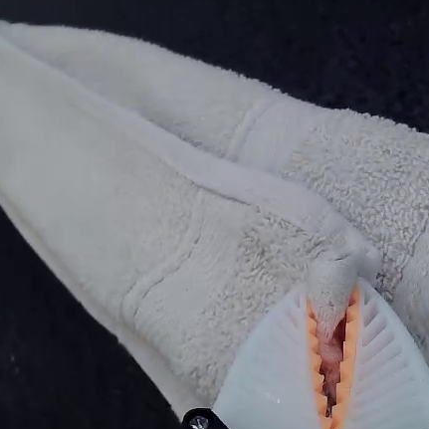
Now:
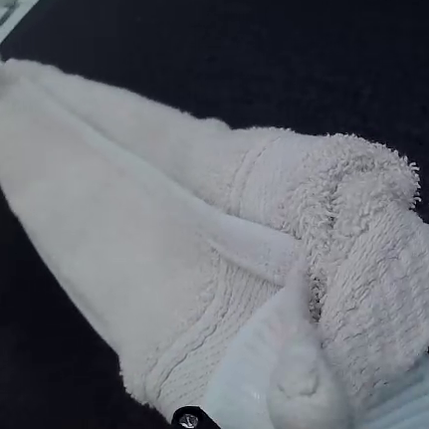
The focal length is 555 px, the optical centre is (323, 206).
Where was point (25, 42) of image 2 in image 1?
out of view
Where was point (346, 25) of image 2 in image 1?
out of view
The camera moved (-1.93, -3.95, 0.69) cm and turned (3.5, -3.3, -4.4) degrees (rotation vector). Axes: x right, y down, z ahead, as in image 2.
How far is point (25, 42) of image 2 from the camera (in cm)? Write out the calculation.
Match in image 1: out of view, so can't triangulate
Depth ≈ 47.9 cm
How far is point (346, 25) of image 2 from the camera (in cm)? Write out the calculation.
Match in image 1: out of view, so can't triangulate
Depth ≈ 26.5 cm
